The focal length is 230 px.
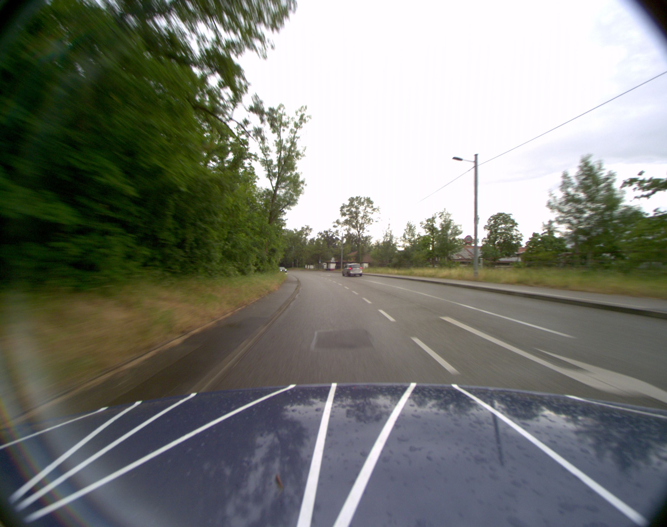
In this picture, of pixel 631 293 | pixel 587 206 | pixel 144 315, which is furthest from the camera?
pixel 587 206

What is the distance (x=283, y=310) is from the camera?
28.0ft

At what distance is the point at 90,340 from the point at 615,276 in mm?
18922

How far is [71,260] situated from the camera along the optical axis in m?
4.28

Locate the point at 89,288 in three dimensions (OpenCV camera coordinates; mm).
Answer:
(-5544, 512, 5297)

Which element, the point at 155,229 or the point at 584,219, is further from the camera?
the point at 584,219

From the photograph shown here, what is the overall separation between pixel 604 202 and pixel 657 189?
1152 inches

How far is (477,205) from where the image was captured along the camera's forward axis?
16.9m

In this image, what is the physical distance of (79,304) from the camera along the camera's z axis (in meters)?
4.56

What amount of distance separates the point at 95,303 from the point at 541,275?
56.0ft

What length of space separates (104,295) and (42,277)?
136 cm

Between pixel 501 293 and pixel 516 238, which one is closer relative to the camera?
pixel 501 293

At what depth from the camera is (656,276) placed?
986 cm

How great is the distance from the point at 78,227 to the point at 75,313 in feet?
5.27

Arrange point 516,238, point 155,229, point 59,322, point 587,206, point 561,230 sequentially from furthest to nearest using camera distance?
point 516,238 → point 561,230 → point 587,206 → point 155,229 → point 59,322

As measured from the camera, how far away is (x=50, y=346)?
315 centimetres

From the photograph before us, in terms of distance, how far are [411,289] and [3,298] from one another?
14.2 meters

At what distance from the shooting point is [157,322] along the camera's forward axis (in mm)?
4351

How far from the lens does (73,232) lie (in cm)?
413

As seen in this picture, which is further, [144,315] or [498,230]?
[498,230]

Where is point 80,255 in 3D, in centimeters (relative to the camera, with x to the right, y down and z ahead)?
(-492, -20, 453)

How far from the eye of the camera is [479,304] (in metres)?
8.55

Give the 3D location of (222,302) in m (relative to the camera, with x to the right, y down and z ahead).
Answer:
(-3.57, 1.17, 7.48)
